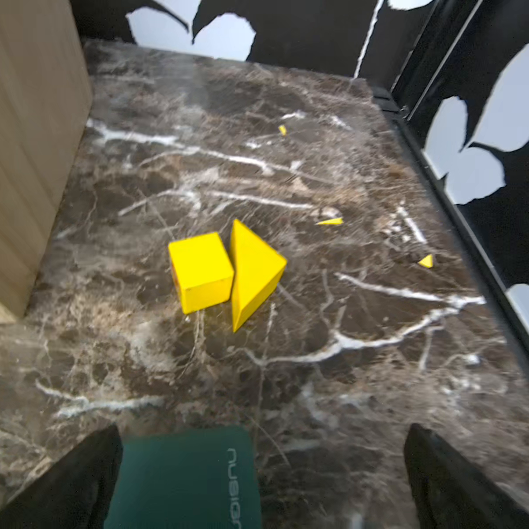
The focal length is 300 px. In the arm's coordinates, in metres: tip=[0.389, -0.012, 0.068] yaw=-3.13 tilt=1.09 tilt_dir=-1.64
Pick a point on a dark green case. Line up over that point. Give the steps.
Dark green case: at (188, 476)
Spot straight below the gripper: (247, 453)
Offset right in the image ≈ -0.023 m
Offset up in the image ≈ -0.008 m
Image right, in the arm's axes = (cos(yaw), sin(yaw)) = (cos(-3.13), sin(-3.13)) = (-1.000, -0.012)
Image up, in the arm's axes = (-sin(yaw), cos(yaw)) = (0.012, -1.000)
Move = offset right × image right + offset up × image up = -0.023 × (-1.000, -0.012) + (-0.008) × (0.012, -1.000) = (0.023, 0.008) m
Goal = tip + move = (0.389, -0.012) + (0.023, 0.008) = (0.412, -0.004) m
Distance to move = √(0.023² + 0.008²) = 0.024 m
Already lined up (within 0.02 m)? 0.024 ≥ 0.02, so no
